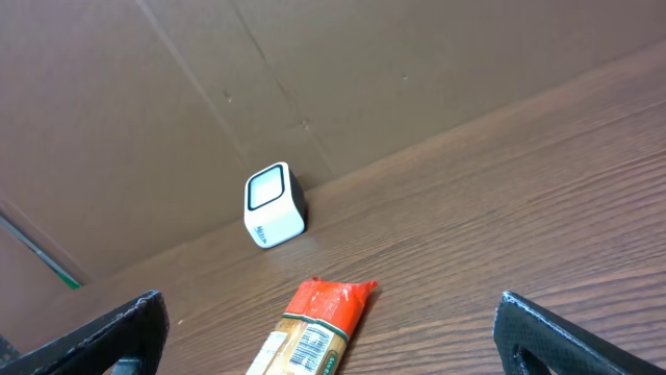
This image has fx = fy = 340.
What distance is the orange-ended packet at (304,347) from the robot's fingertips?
Approx. 9 inches

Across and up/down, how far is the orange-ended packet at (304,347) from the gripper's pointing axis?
1 inch to the left, 7 inches down

